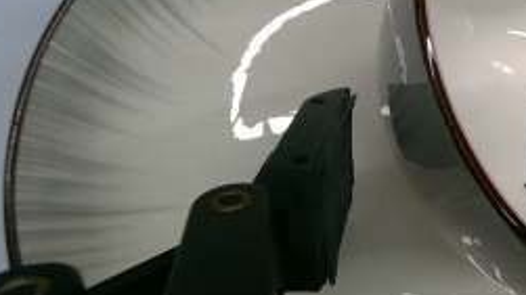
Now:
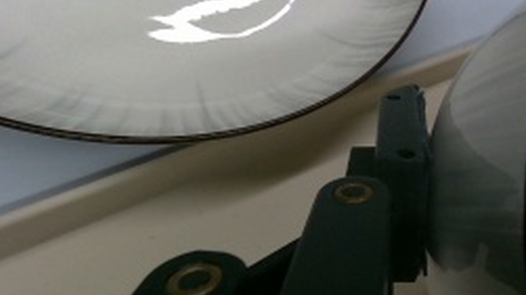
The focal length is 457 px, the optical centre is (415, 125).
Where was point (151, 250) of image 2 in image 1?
out of view
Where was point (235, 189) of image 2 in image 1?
out of view
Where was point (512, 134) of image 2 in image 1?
moved
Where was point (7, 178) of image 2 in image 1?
out of view
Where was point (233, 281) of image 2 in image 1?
on the gripper
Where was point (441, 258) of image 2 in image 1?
on the gripper
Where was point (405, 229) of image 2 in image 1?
on the gripper
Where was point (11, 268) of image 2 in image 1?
out of view
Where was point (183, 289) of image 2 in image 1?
on the gripper
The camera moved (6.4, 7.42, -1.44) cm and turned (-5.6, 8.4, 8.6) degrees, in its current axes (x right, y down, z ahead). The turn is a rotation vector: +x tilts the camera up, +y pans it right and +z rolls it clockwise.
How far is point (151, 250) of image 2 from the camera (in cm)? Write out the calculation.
In image 1: out of view, so can't triangulate
Depth ≈ 12.3 cm
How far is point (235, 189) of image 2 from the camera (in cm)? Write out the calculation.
In image 1: out of view, so can't triangulate
Depth ≈ 13.7 cm
